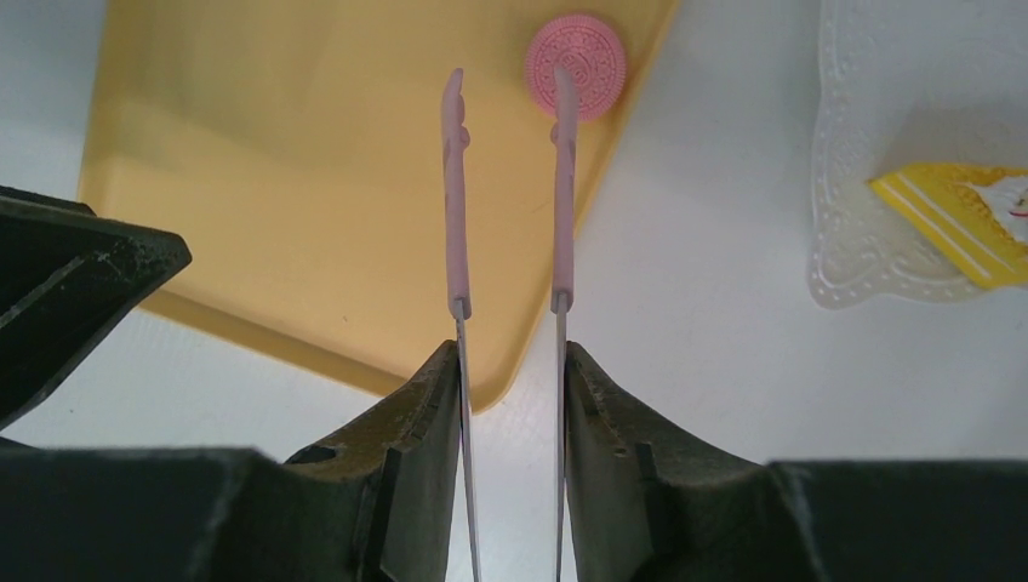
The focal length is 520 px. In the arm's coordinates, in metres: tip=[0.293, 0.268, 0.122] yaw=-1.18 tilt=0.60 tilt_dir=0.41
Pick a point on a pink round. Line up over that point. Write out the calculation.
Pink round: pixel (576, 43)
Spot straight below the gripper: (518, 260)
Gap right in the picture ~ 0.025 m
Gap up in the picture ~ 0.097 m
Picture right, in the arm's axes = (cos(yaw), sin(yaw)) = (cos(-1.18), sin(-1.18)) = (0.381, -0.925)
Picture up, in the arm's axes = (-sin(yaw), cos(yaw)) = (0.925, 0.381)
Move = gap right * picture right + gap up * picture up = 0.025 * (0.381, -0.925) + 0.097 * (0.925, 0.381) = (0.099, 0.014) m
New position = tip + move = (0.293, 0.268) + (0.099, 0.014) = (0.392, 0.282) m
Length of the move = sqrt(0.099**2 + 0.014**2) = 0.100 m
Lined up before the move (within 0.02 m)? 0.100 >= 0.02, so no
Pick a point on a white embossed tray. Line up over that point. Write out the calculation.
White embossed tray: pixel (923, 60)
Spot straight below the gripper: (518, 260)
Gap right in the picture ~ 0.178 m
Gap up in the picture ~ 0.091 m
Picture right, in the arm's axes = (cos(yaw), sin(yaw)) = (cos(-1.18), sin(-1.18)) = (0.381, -0.925)
Picture up, in the arm's axes = (-sin(yaw), cos(yaw)) = (0.925, 0.381)
Move = gap right * picture right + gap up * picture up = 0.178 * (0.381, -0.925) + 0.091 * (0.925, 0.381) = (0.152, -0.130) m
New position = tip + move = (0.293, 0.268) + (0.152, -0.130) = (0.445, 0.138) m
Length of the move = sqrt(0.152**2 + (-0.130)**2) = 0.200 m
Lined up before the move (within 0.02 m)? 0.200 >= 0.02, so no
